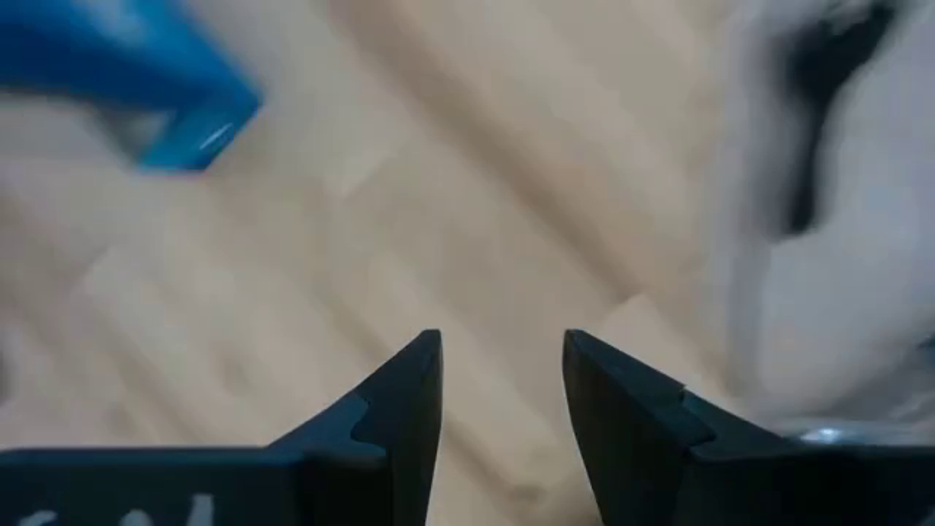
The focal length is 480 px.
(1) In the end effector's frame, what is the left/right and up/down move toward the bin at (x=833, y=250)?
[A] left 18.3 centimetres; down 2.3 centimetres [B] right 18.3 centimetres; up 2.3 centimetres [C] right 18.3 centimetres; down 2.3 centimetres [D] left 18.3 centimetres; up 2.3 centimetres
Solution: [C] right 18.3 centimetres; down 2.3 centimetres
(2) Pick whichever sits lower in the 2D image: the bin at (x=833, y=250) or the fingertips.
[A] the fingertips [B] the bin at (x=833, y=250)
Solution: [A] the fingertips
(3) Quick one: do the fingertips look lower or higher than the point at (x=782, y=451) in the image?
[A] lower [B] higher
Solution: [B] higher
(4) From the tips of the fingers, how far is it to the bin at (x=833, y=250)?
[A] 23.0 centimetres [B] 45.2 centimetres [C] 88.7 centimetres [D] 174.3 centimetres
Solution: [A] 23.0 centimetres
